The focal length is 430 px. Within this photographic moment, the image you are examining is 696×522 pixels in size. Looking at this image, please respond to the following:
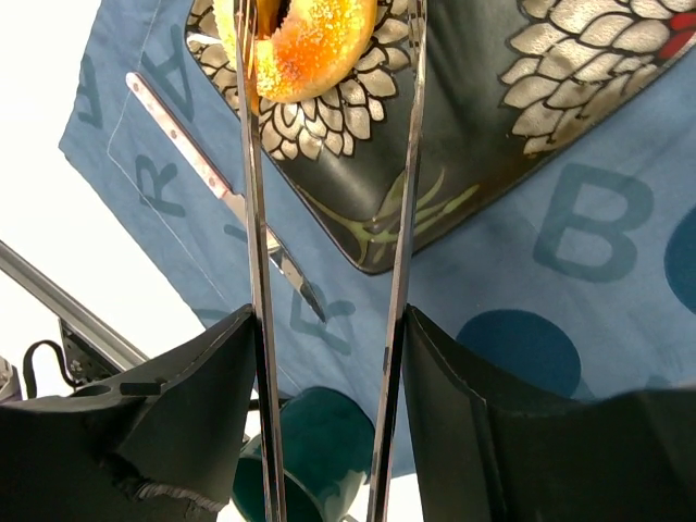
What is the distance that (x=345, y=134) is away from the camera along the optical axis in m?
0.245

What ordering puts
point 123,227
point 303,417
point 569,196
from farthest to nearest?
point 123,227
point 303,417
point 569,196

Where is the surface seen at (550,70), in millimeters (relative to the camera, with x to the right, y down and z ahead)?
(87, -85, 181)

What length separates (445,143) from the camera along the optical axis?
0.217m

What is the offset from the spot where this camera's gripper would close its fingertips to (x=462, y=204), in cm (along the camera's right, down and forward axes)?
(6.4, -4.8, 6.5)

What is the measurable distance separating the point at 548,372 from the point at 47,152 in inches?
18.86

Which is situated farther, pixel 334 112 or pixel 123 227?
pixel 123 227

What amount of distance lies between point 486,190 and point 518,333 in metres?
0.091

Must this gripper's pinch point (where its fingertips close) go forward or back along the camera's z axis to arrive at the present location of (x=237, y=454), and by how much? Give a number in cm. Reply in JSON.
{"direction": "back", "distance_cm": 2.9}

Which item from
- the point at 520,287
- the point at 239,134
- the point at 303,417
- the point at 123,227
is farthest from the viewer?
the point at 123,227

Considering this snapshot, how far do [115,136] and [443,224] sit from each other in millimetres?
291

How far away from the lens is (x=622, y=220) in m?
0.200

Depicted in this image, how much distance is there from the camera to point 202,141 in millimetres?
309

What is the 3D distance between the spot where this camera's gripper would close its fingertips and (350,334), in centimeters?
16.1

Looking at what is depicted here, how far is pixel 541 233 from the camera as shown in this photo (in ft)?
0.719

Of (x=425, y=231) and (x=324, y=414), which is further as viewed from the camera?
(x=324, y=414)

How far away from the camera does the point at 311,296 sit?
313 millimetres

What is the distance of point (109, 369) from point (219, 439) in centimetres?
49.5

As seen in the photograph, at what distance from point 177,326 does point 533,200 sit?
1.131 feet

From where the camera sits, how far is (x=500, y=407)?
0.064 meters

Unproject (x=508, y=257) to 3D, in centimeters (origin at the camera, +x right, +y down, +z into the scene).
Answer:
(8.7, -0.6, 23.2)

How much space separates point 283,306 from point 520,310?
17.3cm

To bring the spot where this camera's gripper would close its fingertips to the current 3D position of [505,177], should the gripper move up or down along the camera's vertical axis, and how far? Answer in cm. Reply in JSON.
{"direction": "up", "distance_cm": 5.9}

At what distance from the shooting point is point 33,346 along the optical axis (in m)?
0.485

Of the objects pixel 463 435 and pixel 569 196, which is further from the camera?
pixel 569 196

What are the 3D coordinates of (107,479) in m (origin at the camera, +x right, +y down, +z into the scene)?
(-0.034, 0.030, 0.059)

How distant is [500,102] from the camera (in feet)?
0.647
